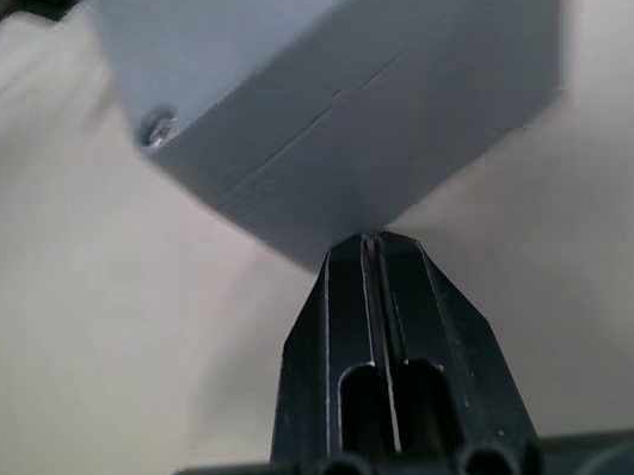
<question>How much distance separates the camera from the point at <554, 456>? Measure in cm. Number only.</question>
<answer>4.9</answer>
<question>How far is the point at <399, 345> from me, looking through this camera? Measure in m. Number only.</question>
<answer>0.065</answer>
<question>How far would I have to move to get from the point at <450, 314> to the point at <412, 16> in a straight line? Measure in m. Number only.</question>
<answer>0.043</answer>
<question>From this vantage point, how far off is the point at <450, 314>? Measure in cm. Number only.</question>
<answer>7.0</answer>
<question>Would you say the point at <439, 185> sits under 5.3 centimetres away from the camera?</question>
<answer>no</answer>
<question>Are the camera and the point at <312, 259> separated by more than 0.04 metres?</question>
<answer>yes</answer>
